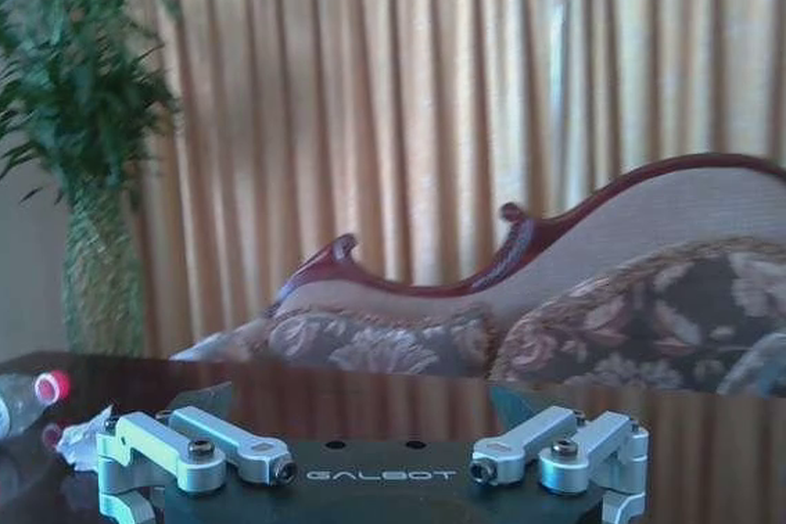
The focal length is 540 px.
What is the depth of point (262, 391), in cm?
62.8
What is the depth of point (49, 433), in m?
0.550
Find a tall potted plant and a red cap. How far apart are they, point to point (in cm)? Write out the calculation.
Tall potted plant: pixel (75, 101), depth: about 198.3 cm
Red cap: pixel (54, 383), depth: about 57.8 cm
Difference across the image: about 98.9 cm
Depth difference = 198.3 - 57.8 = 140.5 cm
Total distance = sqrt(difference across the image^2 + depth difference^2) = sqrt(98.9^2 + 140.5^2) = 171.8 cm
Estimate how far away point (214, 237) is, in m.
2.754
